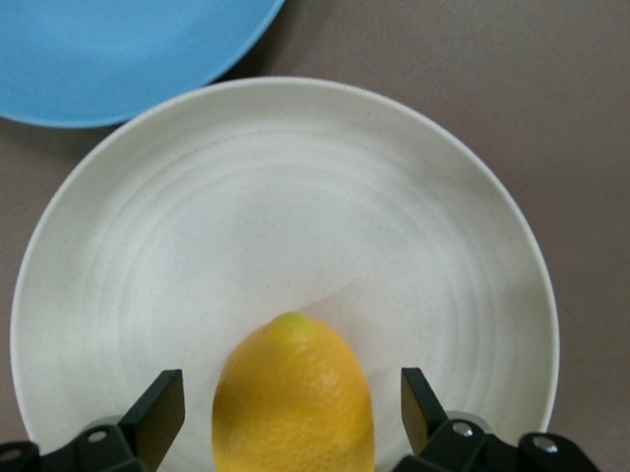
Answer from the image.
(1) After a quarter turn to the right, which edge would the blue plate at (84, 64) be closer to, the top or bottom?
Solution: top
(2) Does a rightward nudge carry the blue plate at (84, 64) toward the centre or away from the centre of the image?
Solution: toward the centre
